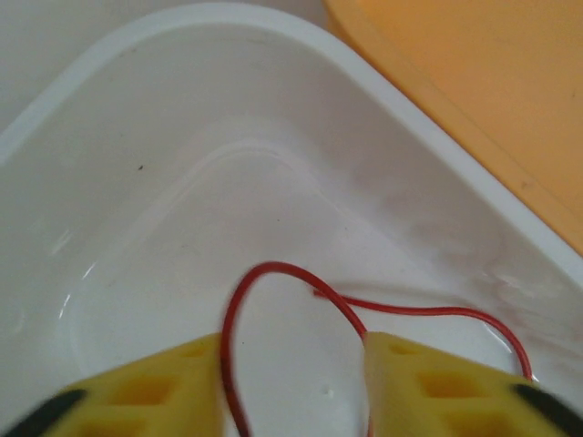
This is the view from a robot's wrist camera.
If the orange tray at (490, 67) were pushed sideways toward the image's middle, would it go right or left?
left
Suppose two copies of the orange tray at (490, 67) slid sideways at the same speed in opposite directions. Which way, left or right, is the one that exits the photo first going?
right
